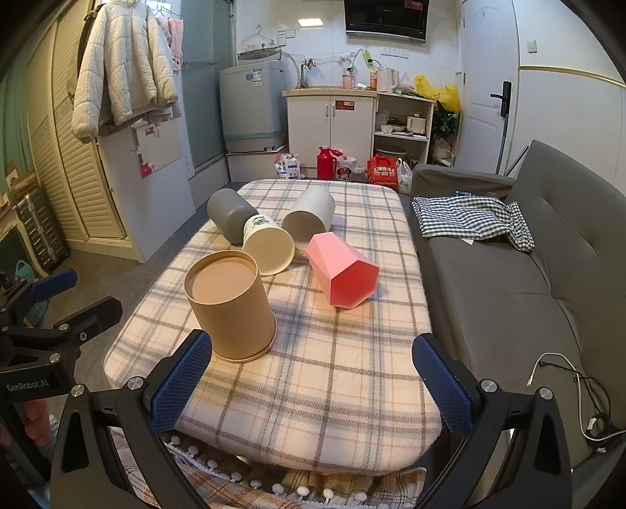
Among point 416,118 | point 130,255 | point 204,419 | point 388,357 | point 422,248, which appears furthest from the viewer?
point 416,118

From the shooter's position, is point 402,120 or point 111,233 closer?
point 111,233

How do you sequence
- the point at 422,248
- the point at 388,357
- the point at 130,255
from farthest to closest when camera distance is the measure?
the point at 130,255, the point at 422,248, the point at 388,357

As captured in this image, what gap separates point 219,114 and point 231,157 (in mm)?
430

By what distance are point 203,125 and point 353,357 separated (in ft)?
6.532

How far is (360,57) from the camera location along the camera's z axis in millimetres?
1572

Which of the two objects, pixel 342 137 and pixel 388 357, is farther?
pixel 342 137

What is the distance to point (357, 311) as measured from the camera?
0.284 meters

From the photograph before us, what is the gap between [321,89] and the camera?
1.538m

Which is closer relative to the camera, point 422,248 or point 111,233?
point 422,248

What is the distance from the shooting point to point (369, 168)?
1800 mm

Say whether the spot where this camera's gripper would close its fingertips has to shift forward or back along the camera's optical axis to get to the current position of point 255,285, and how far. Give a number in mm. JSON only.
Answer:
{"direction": "forward", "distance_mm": 78}

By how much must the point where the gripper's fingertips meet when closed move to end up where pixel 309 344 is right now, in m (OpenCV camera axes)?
(-0.005, 0.051, 0.121)

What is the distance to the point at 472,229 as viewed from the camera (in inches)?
29.75

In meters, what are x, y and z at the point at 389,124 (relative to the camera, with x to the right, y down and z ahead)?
(0.661, -1.204, 1.784)

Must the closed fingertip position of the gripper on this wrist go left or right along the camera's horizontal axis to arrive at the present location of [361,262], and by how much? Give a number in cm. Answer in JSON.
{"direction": "right", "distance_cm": 5.0}

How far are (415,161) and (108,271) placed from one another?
2569 millimetres

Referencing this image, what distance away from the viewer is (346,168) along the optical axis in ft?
5.621

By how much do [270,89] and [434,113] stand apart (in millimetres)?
1360

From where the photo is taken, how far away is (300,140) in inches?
72.63

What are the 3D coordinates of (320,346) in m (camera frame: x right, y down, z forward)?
(0.007, 0.089, 0.247)

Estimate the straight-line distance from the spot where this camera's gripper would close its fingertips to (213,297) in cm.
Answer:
11.0

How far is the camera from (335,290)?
0.260 m

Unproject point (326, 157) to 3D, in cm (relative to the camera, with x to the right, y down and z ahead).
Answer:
(9.3, -74.2, 159.1)

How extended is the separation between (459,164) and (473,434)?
7.499 ft

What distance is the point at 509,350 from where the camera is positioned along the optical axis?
407 mm

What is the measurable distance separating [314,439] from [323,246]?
0.712 ft
